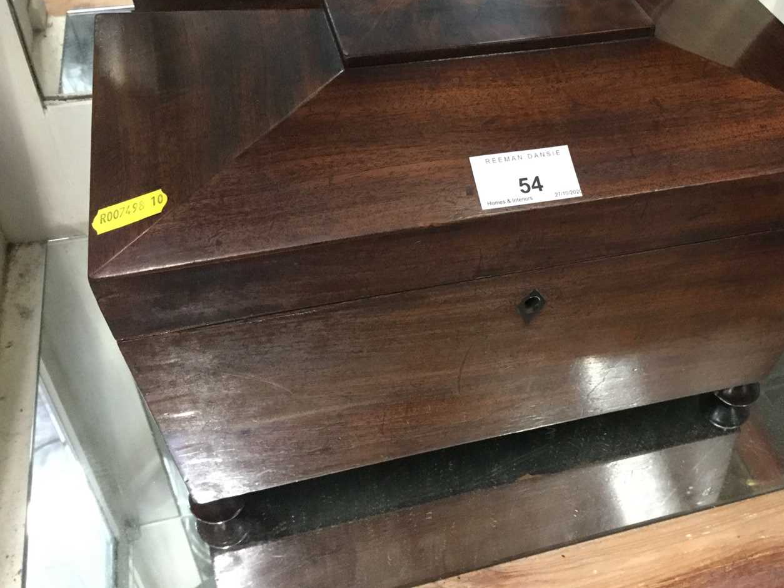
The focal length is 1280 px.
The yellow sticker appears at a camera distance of 0.479 m.
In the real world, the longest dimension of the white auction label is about 0.040 m.
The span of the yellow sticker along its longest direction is 0.031 m.
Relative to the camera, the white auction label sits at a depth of 0.504 m.
